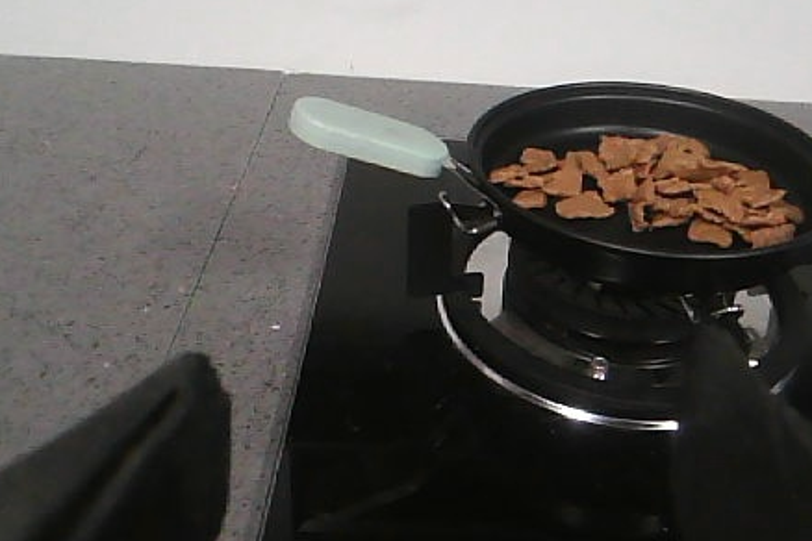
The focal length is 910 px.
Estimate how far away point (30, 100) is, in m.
0.605
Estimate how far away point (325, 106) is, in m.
0.360
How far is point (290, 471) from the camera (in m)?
0.351
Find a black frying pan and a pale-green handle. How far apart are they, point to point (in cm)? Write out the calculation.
Black frying pan: pixel (566, 117), depth ≈ 46.8 cm
Pale-green handle: pixel (355, 132), depth ≈ 34.8 cm
Gap across the image ≈ 9.5 cm
Depth gap = 46.8 - 34.8 = 12.0 cm
Straight-line distance = √(gap across the image² + depth gap²) = √(9.5² + 12.0²) = 15.3 cm
